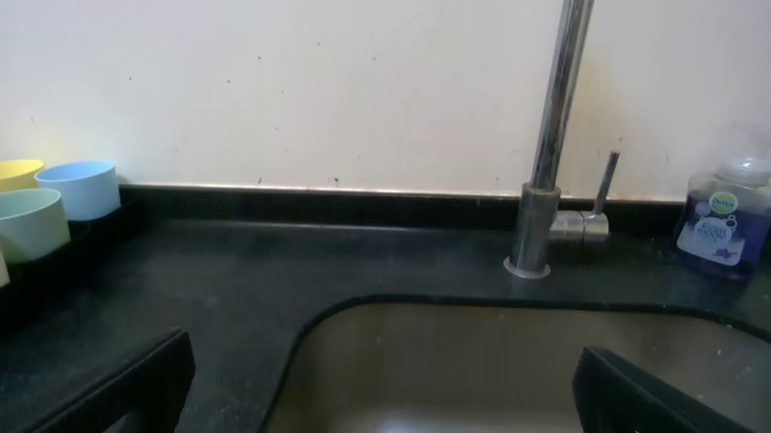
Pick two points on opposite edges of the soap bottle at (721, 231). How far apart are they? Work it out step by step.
Real span ≈ 12.5 cm
Edges: (710, 273), (743, 157)
Span in the image = √((743 − 710)² + (273 − 157)²) = 121 px
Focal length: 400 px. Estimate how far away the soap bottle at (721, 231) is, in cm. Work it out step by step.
Depth = focal length × real span / span in the image = 400 × 12.5 / 121 = 41.3 cm
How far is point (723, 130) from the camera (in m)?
0.454
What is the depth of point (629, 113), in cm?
45.3
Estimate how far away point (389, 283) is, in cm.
40.3
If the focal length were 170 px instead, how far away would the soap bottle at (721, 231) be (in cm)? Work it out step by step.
Depth = focal length × real span / span in the image = 170 × 12.5 / 121 = 17.6 cm
